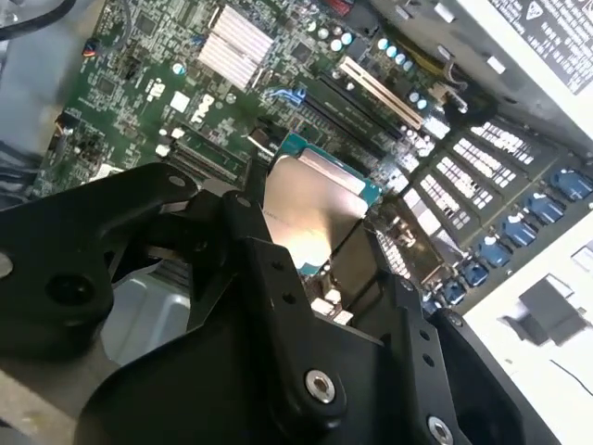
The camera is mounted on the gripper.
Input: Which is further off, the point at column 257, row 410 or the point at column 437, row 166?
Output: the point at column 437, row 166
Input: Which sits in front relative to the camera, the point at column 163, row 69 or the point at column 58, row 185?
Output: the point at column 163, row 69
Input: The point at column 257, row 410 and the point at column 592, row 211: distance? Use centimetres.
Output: roughly 21.6 centimetres
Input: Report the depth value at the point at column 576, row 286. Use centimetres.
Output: roughly 44.0 centimetres
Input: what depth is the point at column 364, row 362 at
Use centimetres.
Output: roughly 8.1 centimetres
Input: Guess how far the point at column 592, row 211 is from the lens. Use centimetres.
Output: roughly 19.5 centimetres
